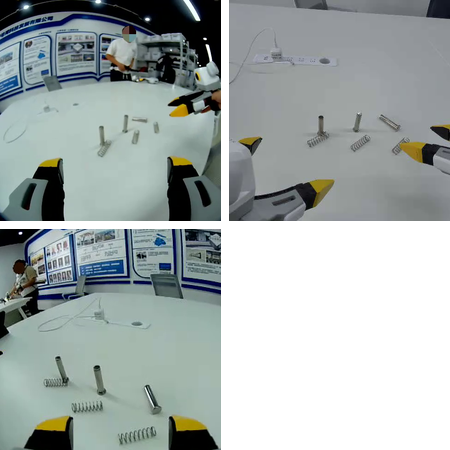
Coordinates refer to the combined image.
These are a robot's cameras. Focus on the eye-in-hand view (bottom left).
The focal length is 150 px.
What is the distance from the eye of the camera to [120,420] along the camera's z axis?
203 millimetres

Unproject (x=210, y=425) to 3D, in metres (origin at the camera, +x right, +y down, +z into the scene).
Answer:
(0.150, 0.131, 0.161)

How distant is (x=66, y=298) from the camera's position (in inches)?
124.15

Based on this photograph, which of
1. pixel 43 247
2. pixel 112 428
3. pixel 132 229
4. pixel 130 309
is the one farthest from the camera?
pixel 43 247

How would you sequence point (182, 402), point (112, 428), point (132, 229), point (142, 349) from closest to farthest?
point (112, 428) → point (182, 402) → point (142, 349) → point (132, 229)

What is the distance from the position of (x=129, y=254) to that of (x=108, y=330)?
2.079 meters

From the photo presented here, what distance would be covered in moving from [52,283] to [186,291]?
3.140m

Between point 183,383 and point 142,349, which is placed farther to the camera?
point 142,349

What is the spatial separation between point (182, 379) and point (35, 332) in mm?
573

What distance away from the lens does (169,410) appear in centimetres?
20.7

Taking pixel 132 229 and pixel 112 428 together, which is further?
pixel 132 229

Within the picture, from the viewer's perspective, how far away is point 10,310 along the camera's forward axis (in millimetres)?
1806

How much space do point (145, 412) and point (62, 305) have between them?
0.950m

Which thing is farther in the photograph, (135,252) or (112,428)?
(135,252)

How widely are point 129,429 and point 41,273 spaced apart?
4377 millimetres

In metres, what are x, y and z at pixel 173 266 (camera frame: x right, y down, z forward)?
(0.876, -1.050, 1.803)

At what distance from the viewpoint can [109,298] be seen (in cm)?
104.6

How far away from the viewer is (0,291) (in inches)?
134.24

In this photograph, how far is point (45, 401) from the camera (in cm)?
24.7

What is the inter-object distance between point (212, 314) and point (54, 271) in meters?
3.578

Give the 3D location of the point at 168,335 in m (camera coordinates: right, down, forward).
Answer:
(0.180, -0.014, 0.442)

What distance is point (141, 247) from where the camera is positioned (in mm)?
1921

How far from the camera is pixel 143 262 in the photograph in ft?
6.649
